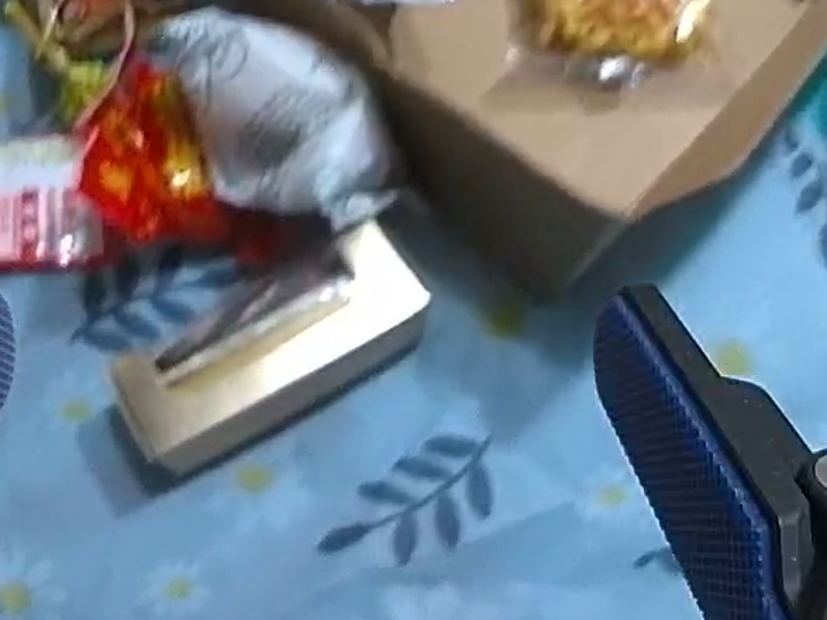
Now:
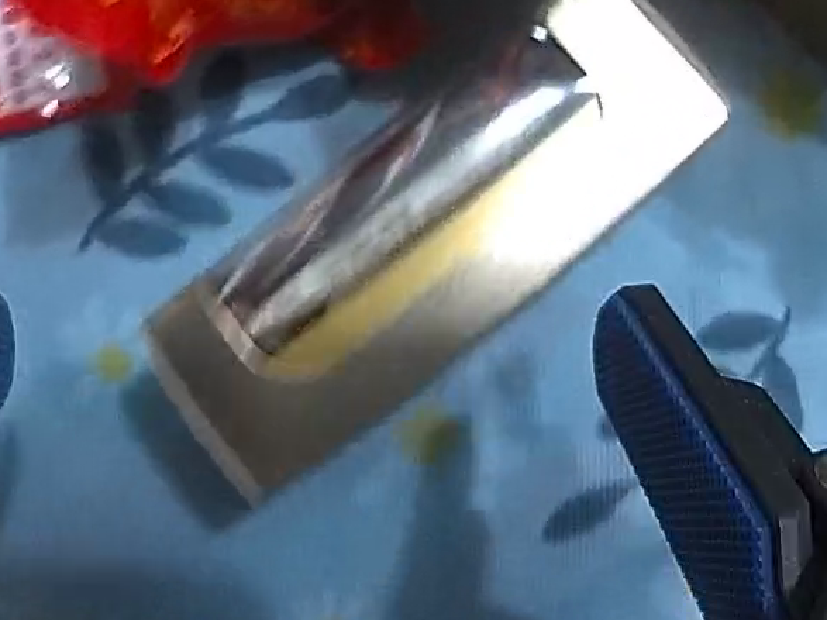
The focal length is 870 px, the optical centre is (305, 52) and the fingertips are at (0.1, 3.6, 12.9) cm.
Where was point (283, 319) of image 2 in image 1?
[181, 375]
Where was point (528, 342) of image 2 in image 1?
[317, 431]
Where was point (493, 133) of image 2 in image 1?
[303, 301]
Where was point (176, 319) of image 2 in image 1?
[126, 364]
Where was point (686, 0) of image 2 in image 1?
[438, 249]
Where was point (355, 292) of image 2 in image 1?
[219, 365]
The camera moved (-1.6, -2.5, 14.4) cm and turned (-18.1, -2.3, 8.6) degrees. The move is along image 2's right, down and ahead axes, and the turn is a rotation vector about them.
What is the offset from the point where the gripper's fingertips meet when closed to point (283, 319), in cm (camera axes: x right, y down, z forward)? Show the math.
Same point in image 1: (181, 375)
Lens distortion: too large to triangulate
Estimated depth ≈ 13.6 cm
Right of the camera = (x - centre x) * depth / focal length = (283 - 305) * 13.6 / 870 = -0.3 cm
Down from the camera = (y - centre y) * depth / focal length = (319 - 52) * 13.6 / 870 = 4.2 cm
From the fingertips = (right, down, depth) - fingertips = (-0.3, 4.2, 13.6) - (0.1, 3.6, 12.9) = (-0.4, 0.6, 0.7) cm
Between the fingers? yes
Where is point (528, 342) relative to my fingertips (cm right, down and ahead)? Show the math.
Same point in image 1: (317, 431)
Lens distortion: too large to triangulate
Estimated depth ≈ 16.8 cm
Right of the camera ≈ 4.6 cm
Down from the camera ≈ 6.0 cm
From the fingertips = (right, down, depth) - fingertips = (4.6, 6.0, 16.8) - (0.1, 3.6, 12.9) = (4.5, 2.4, 3.9) cm
Between the fingers? no
